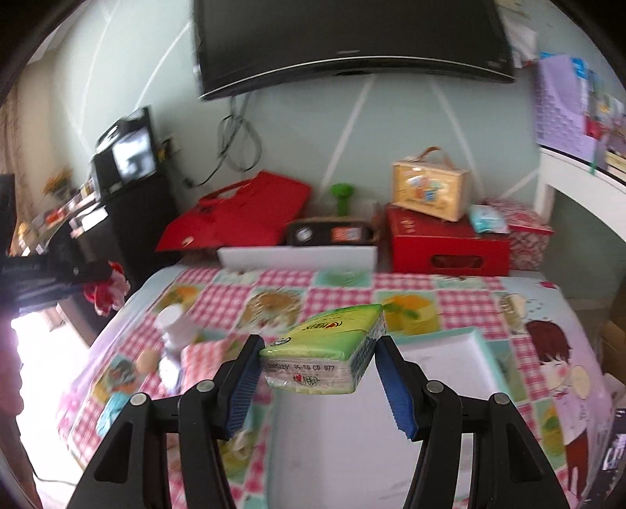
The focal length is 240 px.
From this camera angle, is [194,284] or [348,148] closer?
[194,284]

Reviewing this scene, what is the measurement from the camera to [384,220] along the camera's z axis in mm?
731

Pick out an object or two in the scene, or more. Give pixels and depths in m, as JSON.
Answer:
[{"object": "checked tablecloth", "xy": [336, 282], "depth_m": 0.481}]

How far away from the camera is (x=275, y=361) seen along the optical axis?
9.8 cm

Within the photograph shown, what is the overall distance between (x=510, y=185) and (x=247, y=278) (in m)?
0.884

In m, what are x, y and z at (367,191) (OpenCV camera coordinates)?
(0.166, -0.278, 0.747)

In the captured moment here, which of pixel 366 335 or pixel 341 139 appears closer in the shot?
pixel 366 335

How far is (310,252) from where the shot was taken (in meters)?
0.552

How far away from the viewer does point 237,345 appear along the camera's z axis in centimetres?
35.6

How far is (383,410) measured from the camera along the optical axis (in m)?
0.258

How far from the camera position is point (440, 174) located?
1.691ft

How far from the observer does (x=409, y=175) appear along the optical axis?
586 mm

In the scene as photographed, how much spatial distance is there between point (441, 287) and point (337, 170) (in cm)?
50.9

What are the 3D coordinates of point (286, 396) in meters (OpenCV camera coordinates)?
(-0.040, 0.160, 0.291)

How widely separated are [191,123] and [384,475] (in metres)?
1.113

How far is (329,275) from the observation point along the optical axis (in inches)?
19.82

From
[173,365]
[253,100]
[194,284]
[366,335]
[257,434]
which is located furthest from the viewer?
[253,100]

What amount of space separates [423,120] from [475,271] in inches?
18.45
